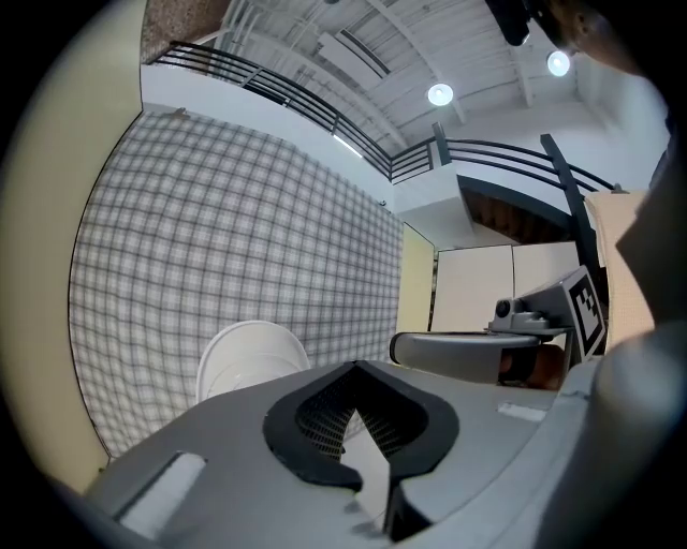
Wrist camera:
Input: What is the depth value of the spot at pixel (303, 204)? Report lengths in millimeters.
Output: About 708mm
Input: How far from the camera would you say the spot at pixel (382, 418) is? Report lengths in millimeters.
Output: About 72mm
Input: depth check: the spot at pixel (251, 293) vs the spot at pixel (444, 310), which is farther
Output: The spot at pixel (444, 310)
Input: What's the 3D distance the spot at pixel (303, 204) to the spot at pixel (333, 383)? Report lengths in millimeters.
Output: About 766mm
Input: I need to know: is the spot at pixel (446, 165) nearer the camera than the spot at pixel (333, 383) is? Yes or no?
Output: No
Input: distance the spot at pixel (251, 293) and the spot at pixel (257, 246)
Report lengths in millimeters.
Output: About 184mm
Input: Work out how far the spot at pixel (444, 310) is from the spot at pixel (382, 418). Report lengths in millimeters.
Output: About 1918mm
